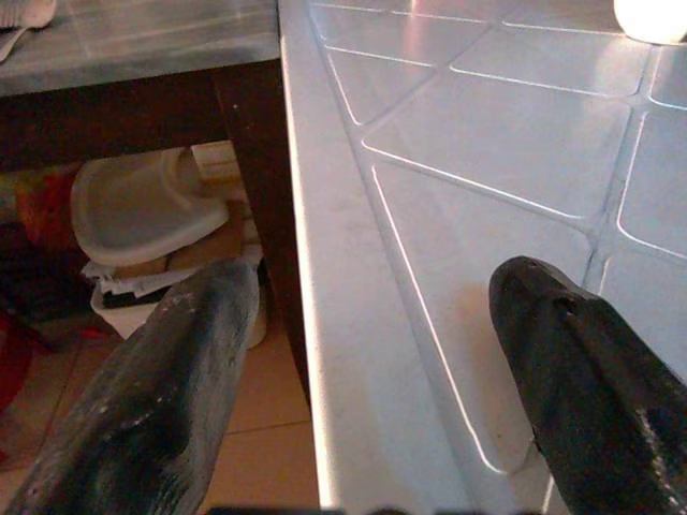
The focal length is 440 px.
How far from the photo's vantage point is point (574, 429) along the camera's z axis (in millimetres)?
70

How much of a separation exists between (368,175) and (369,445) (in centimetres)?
10.7

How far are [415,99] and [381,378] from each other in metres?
0.169

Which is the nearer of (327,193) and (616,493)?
(616,493)

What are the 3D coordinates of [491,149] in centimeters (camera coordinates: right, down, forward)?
(5.9, -4.5, 18.0)

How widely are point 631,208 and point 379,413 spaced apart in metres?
0.113

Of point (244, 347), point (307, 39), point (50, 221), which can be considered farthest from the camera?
point (50, 221)

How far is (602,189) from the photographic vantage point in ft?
0.507

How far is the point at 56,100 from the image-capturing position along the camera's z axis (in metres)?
0.397

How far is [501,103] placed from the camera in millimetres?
215

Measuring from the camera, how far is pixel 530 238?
0.134m

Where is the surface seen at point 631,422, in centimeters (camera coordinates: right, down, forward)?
(3.9, 2.3, 5.9)

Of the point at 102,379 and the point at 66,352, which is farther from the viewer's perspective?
the point at 66,352

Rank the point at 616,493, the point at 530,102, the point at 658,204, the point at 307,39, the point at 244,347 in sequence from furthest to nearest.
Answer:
the point at 307,39
the point at 530,102
the point at 658,204
the point at 244,347
the point at 616,493

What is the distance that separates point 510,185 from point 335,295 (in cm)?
8.0

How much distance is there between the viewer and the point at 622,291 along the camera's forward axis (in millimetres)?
116

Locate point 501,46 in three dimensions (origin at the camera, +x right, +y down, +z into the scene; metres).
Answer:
(0.102, -0.139, 0.286)

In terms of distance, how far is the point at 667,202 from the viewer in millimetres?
148

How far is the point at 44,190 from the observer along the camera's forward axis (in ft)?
2.882

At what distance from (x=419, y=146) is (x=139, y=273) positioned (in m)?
0.799

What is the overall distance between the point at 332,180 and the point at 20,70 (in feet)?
1.224

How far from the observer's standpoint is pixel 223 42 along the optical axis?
39.8cm

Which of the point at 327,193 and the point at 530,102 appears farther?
the point at 530,102
